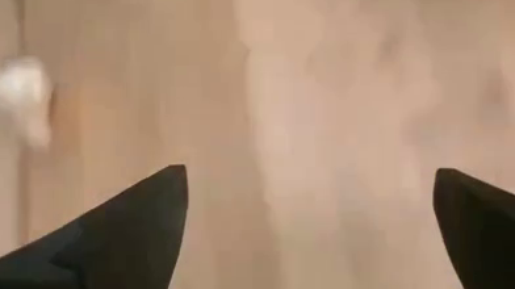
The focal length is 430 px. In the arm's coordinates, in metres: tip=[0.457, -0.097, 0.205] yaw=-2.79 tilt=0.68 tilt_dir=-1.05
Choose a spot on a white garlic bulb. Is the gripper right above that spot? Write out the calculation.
White garlic bulb: at (17, 83)
Spot straight below the gripper: (329, 224)
Error right in the image ≈ -0.226 m
Error up in the image ≈ 0.100 m
Image right, in the arm's axes = (cos(yaw), sin(yaw)) = (cos(-2.79), sin(-2.79)) = (-0.939, -0.344)
Image up, in the arm's axes = (-sin(yaw), cos(yaw)) = (0.344, -0.939)
Move = error right * image right + error up * image up = -0.226 * (-0.939, -0.344) + 0.100 * (0.344, -0.939) = (0.247, -0.016) m
Target = tip + move = (0.457, -0.097) + (0.247, -0.016) = (0.704, -0.113) m
Distance to move = sqrt(0.247^2 + (-0.016)^2) = 0.248 m
Lined up (within 0.02 m)? 0.248 >= 0.02, so no
